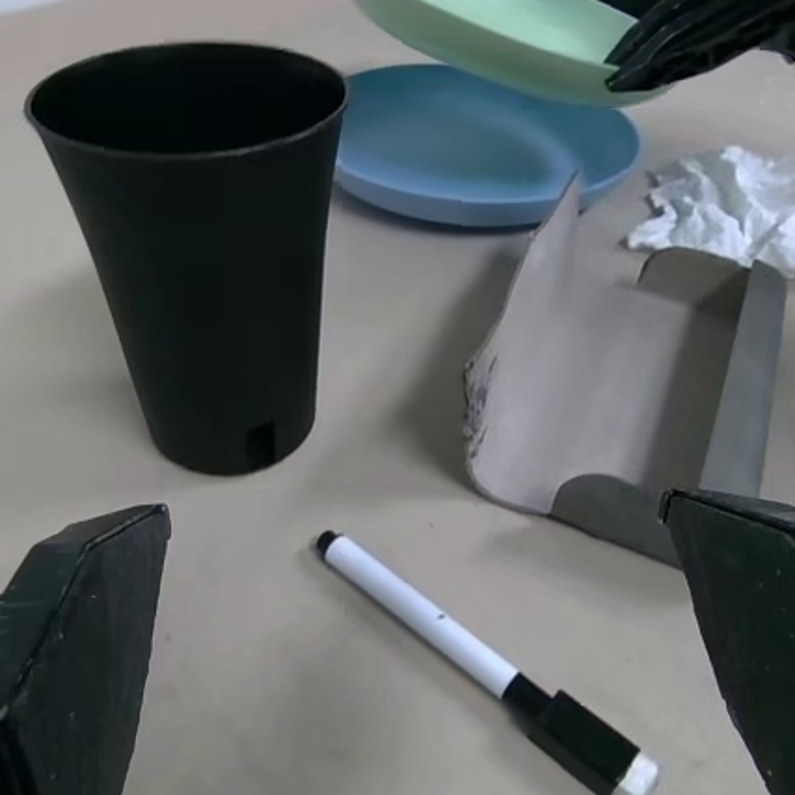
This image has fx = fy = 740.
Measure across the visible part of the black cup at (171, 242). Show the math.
True span ≈ 11.6 cm
Endpoints: (152, 437), (192, 44)
Span in the image = √((192 − 152)² + (437 − 44)²) = 395 px
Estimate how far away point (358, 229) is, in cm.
33.9
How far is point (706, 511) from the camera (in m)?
0.09
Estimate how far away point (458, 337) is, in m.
0.29
